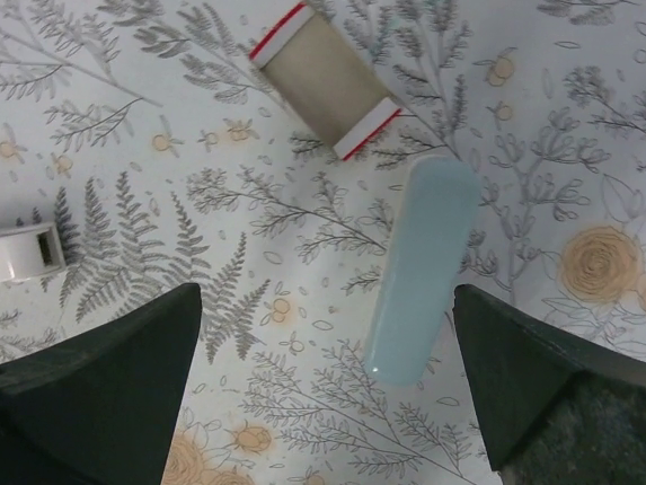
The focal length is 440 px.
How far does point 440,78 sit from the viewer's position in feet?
0.682

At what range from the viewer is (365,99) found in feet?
0.687

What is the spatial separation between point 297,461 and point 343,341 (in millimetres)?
81

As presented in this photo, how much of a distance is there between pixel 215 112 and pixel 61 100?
84 millimetres

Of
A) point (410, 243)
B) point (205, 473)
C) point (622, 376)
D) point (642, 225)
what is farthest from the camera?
point (205, 473)

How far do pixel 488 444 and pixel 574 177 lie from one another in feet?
0.483

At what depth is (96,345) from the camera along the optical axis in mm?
91

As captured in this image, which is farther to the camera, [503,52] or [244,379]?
[244,379]

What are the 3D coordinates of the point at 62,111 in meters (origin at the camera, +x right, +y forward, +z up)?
(-0.137, 0.232, 0.069)

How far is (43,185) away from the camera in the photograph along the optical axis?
0.241 metres

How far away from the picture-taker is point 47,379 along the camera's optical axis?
0.234ft

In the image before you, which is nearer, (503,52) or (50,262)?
(503,52)

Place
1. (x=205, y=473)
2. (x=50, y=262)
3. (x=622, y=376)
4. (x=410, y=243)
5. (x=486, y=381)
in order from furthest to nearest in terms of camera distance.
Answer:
(x=205, y=473) > (x=50, y=262) > (x=410, y=243) > (x=486, y=381) > (x=622, y=376)

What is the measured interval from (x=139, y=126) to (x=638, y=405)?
0.234m

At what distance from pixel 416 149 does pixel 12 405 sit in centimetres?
19.0

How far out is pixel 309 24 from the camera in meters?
0.206

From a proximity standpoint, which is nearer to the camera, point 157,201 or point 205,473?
point 157,201

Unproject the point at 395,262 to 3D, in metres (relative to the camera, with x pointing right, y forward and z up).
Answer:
(0.031, 0.191, -0.008)

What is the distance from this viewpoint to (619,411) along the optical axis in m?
0.064

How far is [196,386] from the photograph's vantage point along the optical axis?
0.834 ft

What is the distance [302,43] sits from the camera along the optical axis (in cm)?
20.8

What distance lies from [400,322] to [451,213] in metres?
0.053

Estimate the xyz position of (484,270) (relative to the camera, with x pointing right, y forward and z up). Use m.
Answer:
(0.082, 0.223, -0.014)
